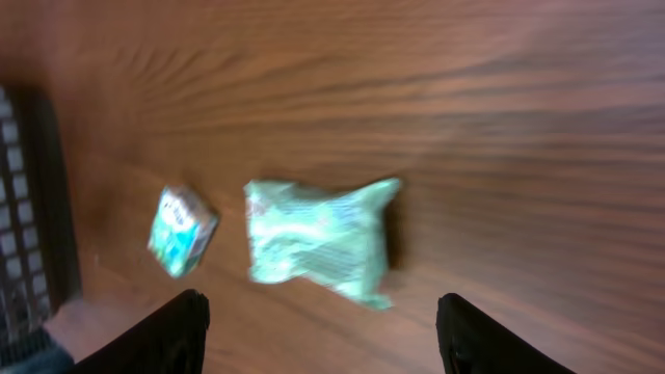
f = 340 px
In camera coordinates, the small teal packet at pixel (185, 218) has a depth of 28.9 centimetres.
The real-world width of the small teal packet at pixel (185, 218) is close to 5.4 centimetres.
